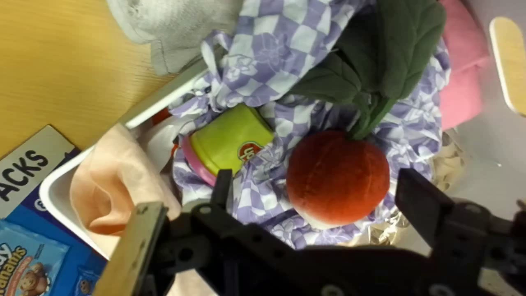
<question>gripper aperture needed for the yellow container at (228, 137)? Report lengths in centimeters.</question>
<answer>3.8</answer>
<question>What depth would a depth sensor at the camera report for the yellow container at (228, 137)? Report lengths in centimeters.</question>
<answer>21.3</answer>
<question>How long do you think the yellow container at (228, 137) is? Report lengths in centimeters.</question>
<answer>6.1</answer>
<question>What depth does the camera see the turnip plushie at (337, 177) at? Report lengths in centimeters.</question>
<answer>20.4</answer>
